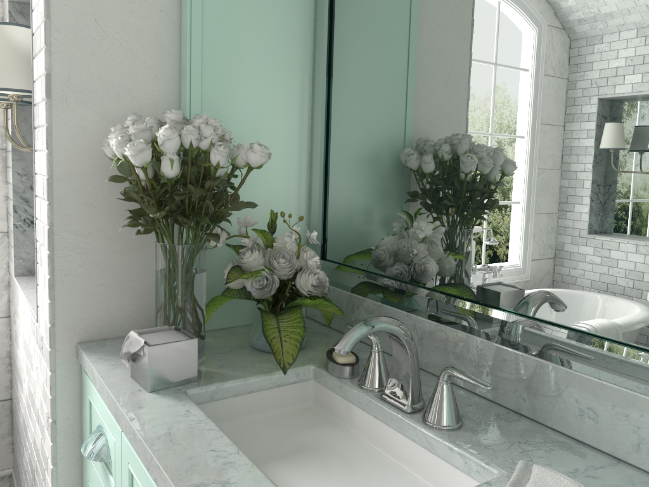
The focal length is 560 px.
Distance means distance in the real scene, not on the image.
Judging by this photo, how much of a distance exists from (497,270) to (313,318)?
2.55 ft

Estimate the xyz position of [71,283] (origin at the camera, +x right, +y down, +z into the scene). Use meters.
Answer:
(-0.69, 0.18, 1.54)

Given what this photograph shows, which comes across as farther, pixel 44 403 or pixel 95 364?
pixel 44 403

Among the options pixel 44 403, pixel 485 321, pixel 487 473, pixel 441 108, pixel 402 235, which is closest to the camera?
pixel 487 473

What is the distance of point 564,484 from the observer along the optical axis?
0.85m

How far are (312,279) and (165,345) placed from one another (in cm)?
42

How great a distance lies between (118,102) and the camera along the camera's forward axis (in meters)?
1.56

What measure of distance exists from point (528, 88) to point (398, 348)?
0.62 meters

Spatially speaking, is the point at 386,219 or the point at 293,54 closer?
the point at 386,219

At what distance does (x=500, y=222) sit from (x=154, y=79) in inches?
40.7

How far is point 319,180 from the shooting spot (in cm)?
181

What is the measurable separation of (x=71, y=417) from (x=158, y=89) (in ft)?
3.14

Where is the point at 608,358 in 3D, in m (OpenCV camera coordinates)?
(0.52, 0.25, 1.03)

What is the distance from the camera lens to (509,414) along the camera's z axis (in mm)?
1196

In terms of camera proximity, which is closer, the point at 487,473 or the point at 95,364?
the point at 487,473

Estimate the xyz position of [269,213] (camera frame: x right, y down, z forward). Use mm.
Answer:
(-177, -21, 1792)

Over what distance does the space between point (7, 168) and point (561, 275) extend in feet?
7.51

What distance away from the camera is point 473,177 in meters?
1.30

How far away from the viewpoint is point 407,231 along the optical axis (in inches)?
58.8

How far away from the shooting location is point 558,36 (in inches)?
43.7

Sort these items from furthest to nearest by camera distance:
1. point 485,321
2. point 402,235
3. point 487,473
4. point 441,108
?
point 402,235, point 441,108, point 485,321, point 487,473

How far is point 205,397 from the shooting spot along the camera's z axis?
4.25ft

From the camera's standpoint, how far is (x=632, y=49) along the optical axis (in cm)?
99
